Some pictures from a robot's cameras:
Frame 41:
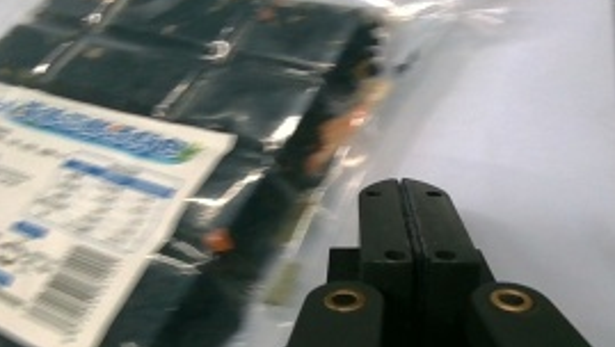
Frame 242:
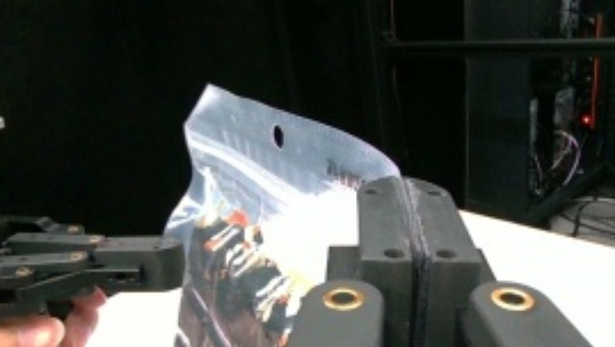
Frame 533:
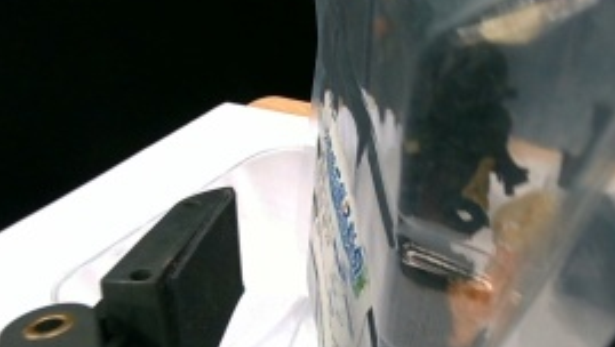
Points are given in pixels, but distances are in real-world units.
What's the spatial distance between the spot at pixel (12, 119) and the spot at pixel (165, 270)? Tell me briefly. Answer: Best guess: 111.6 centimetres.
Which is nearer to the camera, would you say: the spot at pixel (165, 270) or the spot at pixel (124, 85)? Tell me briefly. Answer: The spot at pixel (165, 270) is closer to the camera.
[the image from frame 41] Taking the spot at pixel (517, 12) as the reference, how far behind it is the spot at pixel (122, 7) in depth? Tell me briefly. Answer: by 3.9 centimetres
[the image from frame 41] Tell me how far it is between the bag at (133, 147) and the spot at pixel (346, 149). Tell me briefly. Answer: Looks like 6.6 centimetres.
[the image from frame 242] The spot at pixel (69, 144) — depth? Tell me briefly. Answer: Its depth is about 114.1 centimetres.
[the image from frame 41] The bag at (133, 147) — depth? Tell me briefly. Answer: 15.9 centimetres.
